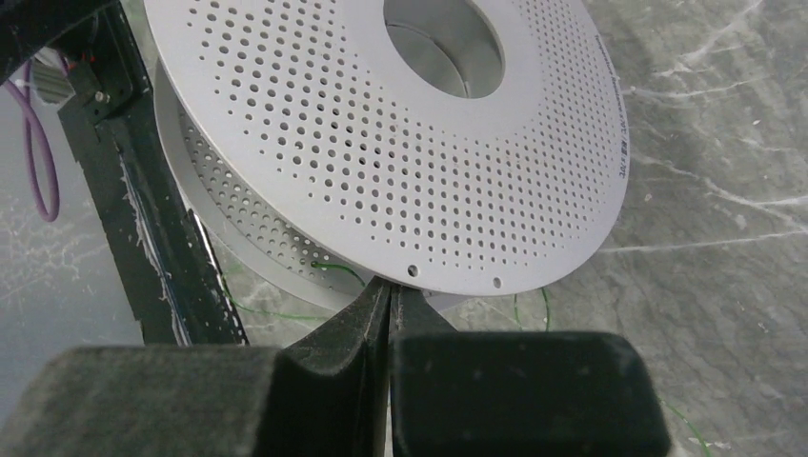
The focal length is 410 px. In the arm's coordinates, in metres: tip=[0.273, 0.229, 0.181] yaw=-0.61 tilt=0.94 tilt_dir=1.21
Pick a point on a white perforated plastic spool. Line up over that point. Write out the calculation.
White perforated plastic spool: pixel (458, 190)
Going straight down, the gripper lands at: (478, 257)
Error right in the image ≈ 0.025 m (measured in the arm's xy plane; from this camera angle, the point appears left of the landing spot)
Error up in the image ≈ 0.030 m
Image right, in the arm's axes = (cos(yaw), sin(yaw)) = (cos(-0.61), sin(-0.61)) = (0.820, -0.573)
Image up, in the arm's axes = (-sin(yaw), cos(yaw)) = (0.573, 0.820)
Move = error right * image right + error up * image up = 0.025 * (0.820, -0.573) + 0.030 * (0.573, 0.820) = (0.038, 0.010) m
New position = tip + move = (0.273, 0.229) + (0.038, 0.010) = (0.311, 0.239) m
Distance to move = sqrt(0.038^2 + 0.010^2) = 0.039 m
Lined up already (within 0.02 m)? 0.039 >= 0.02, so no
